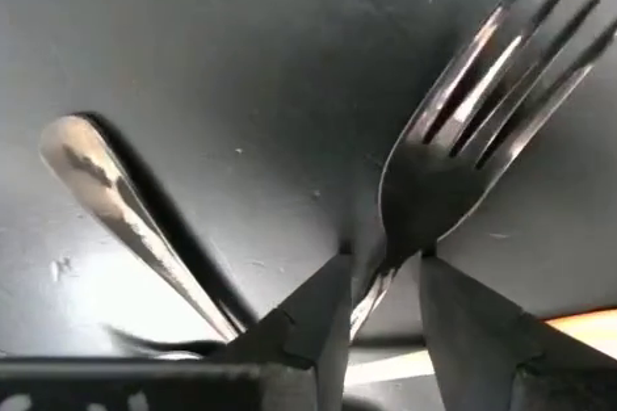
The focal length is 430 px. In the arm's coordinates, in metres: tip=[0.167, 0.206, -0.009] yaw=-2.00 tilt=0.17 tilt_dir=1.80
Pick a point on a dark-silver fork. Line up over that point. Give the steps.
Dark-silver fork: pixel (474, 118)
Spot straight below the gripper: (389, 272)
Gap right in the picture ≈ 0.015 m
Gap up in the picture ≈ 0.041 m
Picture right, in the arm's axes = (cos(yaw), sin(yaw)) = (cos(-2.00), sin(-2.00)) = (-0.416, -0.909)
Picture up, in the arm's axes = (-sin(yaw), cos(yaw)) = (0.909, -0.416)
Move = gap right × picture right + gap up × picture up = 0.015 × (-0.416, -0.909) + 0.041 × (0.909, -0.416) = (0.031, -0.031) m
New position = tip + move = (0.167, 0.206) + (0.031, -0.031) = (0.198, 0.175) m
Length of the move = √(0.031² + (-0.031)²) = 0.044 m
Lined up to begin with (within 0.02 m)? 0.044 ≥ 0.02, so no
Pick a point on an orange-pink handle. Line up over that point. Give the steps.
Orange-pink handle: pixel (605, 336)
Spot straight below the gripper: (389, 272)
Gap right in the picture ≈ 0.054 m
Gap up in the picture ≈ -0.012 m
Picture right, in the arm's axes = (cos(yaw), sin(yaw)) = (cos(-2.00), sin(-2.00)) = (-0.416, -0.909)
Picture up, in the arm's axes = (-sin(yaw), cos(yaw)) = (0.909, -0.416)
Move = gap right × picture right + gap up × picture up = 0.054 × (-0.416, -0.909) + (-0.012) × (0.909, -0.416) = (-0.033, -0.044) m
New position = tip + move = (0.167, 0.206) + (-0.033, -0.044) = (0.134, 0.162) m
Length of the move = √((-0.033)² + (-0.044)²) = 0.055 m
Lined up to begin with (within 0.02 m)? 0.055 ≥ 0.02, so no
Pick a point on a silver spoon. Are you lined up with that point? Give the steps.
Silver spoon: pixel (120, 205)
Spot straight below the gripper: (389, 272)
Gap right in the picture ≈ -0.068 m
Gap up in the picture ≈ 0.016 m
Picture right, in the arm's axes = (cos(yaw), sin(yaw)) = (cos(-2.00), sin(-2.00)) = (-0.416, -0.909)
Picture up, in the arm's axes = (-sin(yaw), cos(yaw)) = (0.909, -0.416)
Move = gap right × picture right + gap up × picture up = -0.068 × (-0.416, -0.909) + 0.016 × (0.909, -0.416) = (0.043, 0.055) m
New position = tip + move = (0.167, 0.206) + (0.043, 0.055) = (0.210, 0.261) m
Length of the move = √(0.043² + 0.055²) = 0.070 m
Lined up (within 0.02 m)? 0.070 ≥ 0.02, so no
